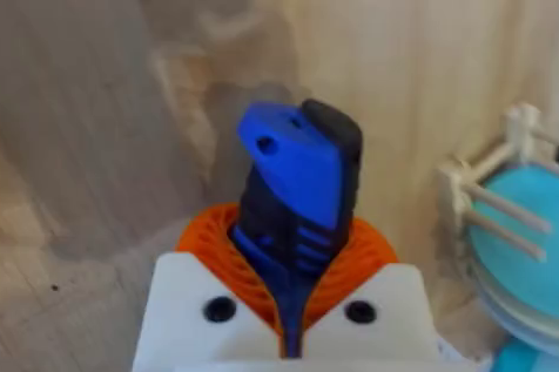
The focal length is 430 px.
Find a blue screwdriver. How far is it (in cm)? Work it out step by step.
Location: (297, 176)
Opposite edges: (232, 224), (351, 232)
Apparent span = √((351 - 232)² + (232 - 224)²) = 119 px
Actual span ≈ 4.7 cm
Distance = focal length × actual span / apparent span = 430 × 4.7 / 119 = 17.0 cm
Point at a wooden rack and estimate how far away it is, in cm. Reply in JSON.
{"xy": [496, 224], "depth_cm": 28.2}
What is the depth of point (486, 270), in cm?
28.1
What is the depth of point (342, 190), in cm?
15.9
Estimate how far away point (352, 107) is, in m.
0.221
